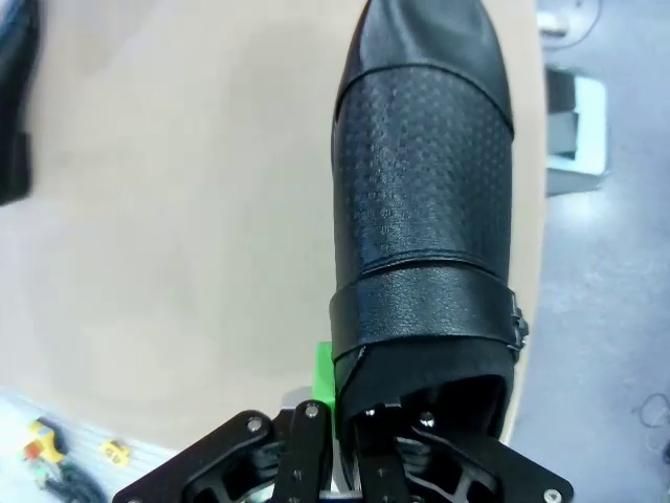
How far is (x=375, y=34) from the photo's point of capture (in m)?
0.12

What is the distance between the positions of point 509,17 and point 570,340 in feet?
4.08

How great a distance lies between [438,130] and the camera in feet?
0.38

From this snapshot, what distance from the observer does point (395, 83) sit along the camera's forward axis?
0.12 m

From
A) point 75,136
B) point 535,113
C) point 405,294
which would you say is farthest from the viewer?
point 75,136

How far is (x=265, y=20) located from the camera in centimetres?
24.5

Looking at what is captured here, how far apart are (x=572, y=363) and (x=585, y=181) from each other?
821mm

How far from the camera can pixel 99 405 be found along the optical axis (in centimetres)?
38.3

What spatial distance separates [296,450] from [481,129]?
4.46 inches

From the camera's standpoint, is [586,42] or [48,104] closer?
[48,104]

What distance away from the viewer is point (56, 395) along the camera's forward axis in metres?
0.40

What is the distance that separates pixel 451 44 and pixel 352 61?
0.04m

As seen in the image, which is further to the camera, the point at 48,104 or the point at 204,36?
the point at 48,104

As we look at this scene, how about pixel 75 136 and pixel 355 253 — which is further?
pixel 75 136

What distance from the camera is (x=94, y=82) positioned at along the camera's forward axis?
0.921 feet

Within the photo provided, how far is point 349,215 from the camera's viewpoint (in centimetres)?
12.0

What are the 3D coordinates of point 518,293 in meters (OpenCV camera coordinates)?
(0.140, 0.027, 0.264)

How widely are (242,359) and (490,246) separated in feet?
0.87

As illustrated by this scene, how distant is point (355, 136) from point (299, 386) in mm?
253

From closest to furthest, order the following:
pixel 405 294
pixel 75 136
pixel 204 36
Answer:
pixel 405 294, pixel 204 36, pixel 75 136

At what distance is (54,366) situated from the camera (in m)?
0.39

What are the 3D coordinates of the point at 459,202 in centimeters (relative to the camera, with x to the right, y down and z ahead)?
(3.8, -1.7, 11.1)

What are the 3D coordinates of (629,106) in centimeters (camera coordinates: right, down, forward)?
(99.9, -51.2, 92.6)
